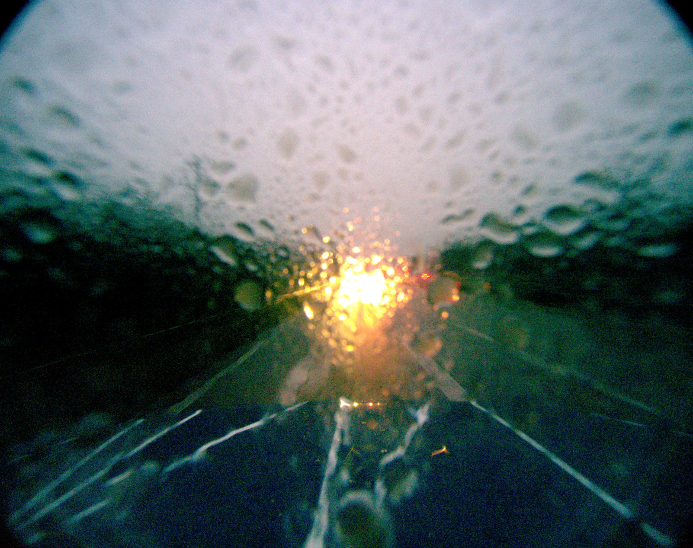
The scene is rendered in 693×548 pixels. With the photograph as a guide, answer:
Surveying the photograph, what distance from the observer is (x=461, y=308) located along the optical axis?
37.4 ft

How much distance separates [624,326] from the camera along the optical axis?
6833 mm

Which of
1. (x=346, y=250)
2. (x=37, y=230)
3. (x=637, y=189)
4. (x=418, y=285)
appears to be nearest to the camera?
(x=346, y=250)

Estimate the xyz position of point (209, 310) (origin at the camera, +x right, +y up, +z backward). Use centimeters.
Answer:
(-899, -238, -1610)

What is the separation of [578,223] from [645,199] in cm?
2242

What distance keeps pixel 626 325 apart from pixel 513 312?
363 cm

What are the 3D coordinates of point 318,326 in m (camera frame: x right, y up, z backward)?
(-0.98, -1.79, -8.39)

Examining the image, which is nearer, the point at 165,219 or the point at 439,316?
the point at 439,316

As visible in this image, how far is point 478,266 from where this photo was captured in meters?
74.3

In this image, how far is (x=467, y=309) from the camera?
36.4ft

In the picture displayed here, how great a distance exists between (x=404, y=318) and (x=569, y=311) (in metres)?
6.69

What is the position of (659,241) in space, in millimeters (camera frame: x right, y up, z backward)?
(41103, 4291, -32476)

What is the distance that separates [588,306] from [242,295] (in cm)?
2100

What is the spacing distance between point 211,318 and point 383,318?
38.4 feet

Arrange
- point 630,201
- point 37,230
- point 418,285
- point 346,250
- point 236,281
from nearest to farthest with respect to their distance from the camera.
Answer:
point 346,250 → point 37,230 → point 236,281 → point 418,285 → point 630,201

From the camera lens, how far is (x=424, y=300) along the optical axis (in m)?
15.4

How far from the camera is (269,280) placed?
2663 cm

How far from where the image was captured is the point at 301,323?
29.7 feet

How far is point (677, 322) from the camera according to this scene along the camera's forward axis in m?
6.95

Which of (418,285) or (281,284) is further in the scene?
(281,284)

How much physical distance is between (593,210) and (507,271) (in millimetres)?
28701

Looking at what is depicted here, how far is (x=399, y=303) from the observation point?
14.2 metres

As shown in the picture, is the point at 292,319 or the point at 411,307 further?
the point at 411,307
